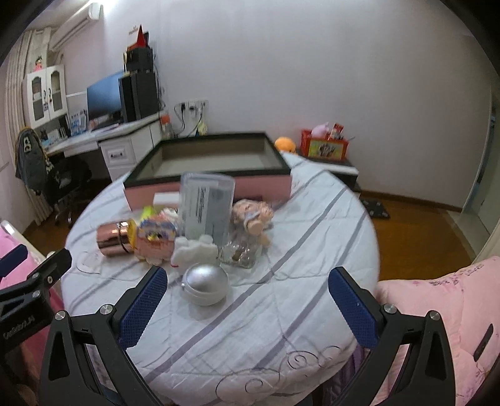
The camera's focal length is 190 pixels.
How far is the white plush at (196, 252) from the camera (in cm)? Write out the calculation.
True size ≈ 4.8 cm
Opposite edges: (171, 255), (218, 251)
Size in the image = √((218 − 171)² + (255 − 251)²) = 47 px
Depth = focal length × true size ÷ size in the image = 190 × 4.8 ÷ 47 = 19.4 cm
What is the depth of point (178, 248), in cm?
18.0
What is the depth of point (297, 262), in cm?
21.8
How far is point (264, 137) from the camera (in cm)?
47.4
